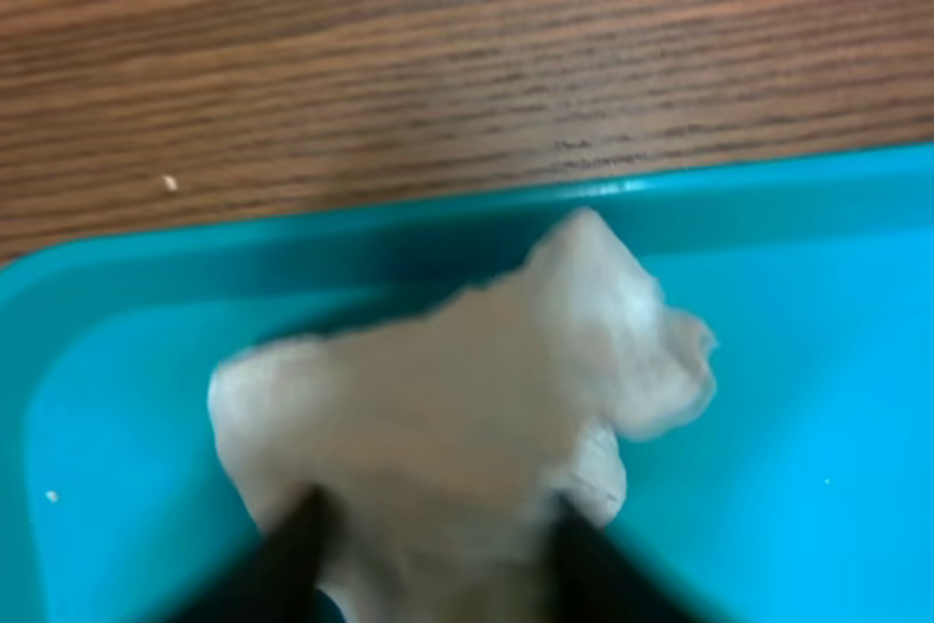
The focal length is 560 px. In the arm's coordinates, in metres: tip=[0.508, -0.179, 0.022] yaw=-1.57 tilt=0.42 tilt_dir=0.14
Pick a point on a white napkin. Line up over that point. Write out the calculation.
White napkin: pixel (445, 412)
Spot straight below the gripper: (435, 512)
Offset right in the image ≈ 0.001 m
Offset up in the image ≈ 0.017 m
Image right, in the arm's axes = (cos(yaw), sin(yaw)) = (cos(-1.57), sin(-1.57)) = (0.001, -1.000)
Image up, in the arm's axes = (-sin(yaw), cos(yaw)) = (1.000, 0.001)
Move = offset right × image right + offset up × image up = 0.001 × (0.001, -1.000) + 0.017 × (1.000, 0.001) = (0.017, -0.001) m
Goal = tip + move = (0.508, -0.179) + (0.017, -0.001) = (0.525, -0.180) m
Distance to move = √(0.017² + (-0.001)²) = 0.017 m
Already lined up (within 0.02 m)? 0.017 < 0.02, so yes
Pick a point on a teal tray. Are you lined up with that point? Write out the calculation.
Teal tray: pixel (810, 504)
Spot straight below the gripper: (435, 512)
Offset right in the image ≈ 0.075 m
Offset up in the image ≈ -0.006 m
Image right, in the arm's axes = (cos(yaw), sin(yaw)) = (cos(-1.57), sin(-1.57)) = (0.001, -1.000)
Image up, in the arm's axes = (-sin(yaw), cos(yaw)) = (1.000, 0.001)
Move = offset right × image right + offset up × image up = 0.075 × (0.001, -1.000) + (-0.006) × (1.000, 0.001) = (-0.006, -0.075) m
Goal = tip + move = (0.508, -0.179) + (-0.006, -0.075) = (0.502, -0.254) m
Distance to move = √((-0.006)² + (-0.075)²) = 0.075 m
Lined up (within 0.02 m)? 0.075 ≥ 0.02, so no
